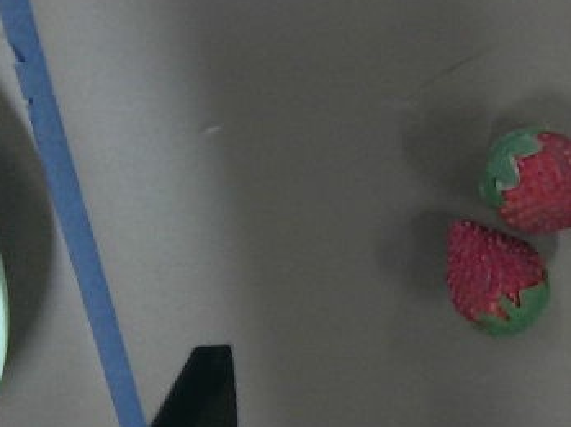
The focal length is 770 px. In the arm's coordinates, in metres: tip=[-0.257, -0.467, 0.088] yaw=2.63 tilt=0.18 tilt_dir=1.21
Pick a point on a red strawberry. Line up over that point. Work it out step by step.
Red strawberry: pixel (496, 272)
Spot straight below the gripper: (427, 192)
Gap right in the picture: about 0.019 m
Gap up in the picture: about -0.018 m
Picture right, in the arm's axes = (cos(yaw), sin(yaw)) = (cos(2.63), sin(2.63)) = (-0.872, 0.490)
Picture up, in the arm's axes = (-sin(yaw), cos(yaw)) = (-0.490, -0.872)
Move = gap right * picture right + gap up * picture up = 0.019 * (-0.872, 0.490) + (-0.018) * (-0.490, -0.872) = (-0.008, 0.025) m
Goal = tip + move = (-0.257, -0.467) + (-0.008, 0.025) = (-0.265, -0.442) m
Distance to move = sqrt((-0.008)^2 + 0.025^2) = 0.026 m
Already lined up (within 0.02 m)? 0.026 >= 0.02, so no
